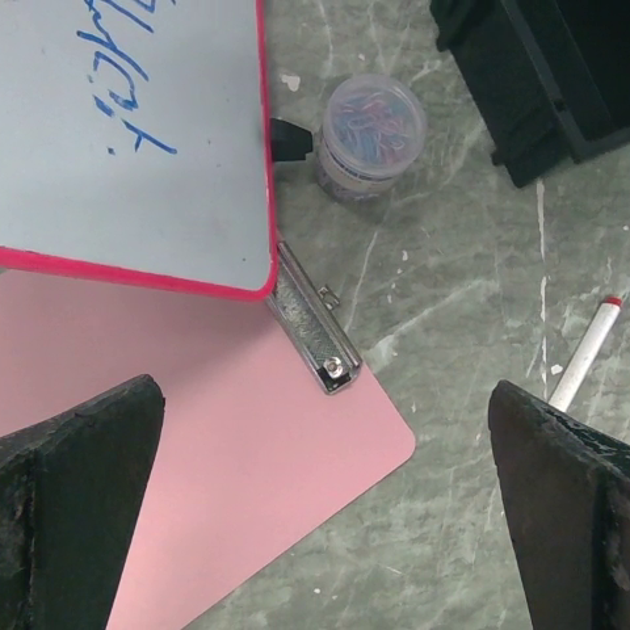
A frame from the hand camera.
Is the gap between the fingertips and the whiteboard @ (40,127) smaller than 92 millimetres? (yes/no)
No

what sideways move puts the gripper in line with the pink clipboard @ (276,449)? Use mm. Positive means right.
-36

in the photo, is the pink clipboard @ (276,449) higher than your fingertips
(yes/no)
No

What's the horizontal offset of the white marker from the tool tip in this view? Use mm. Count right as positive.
182

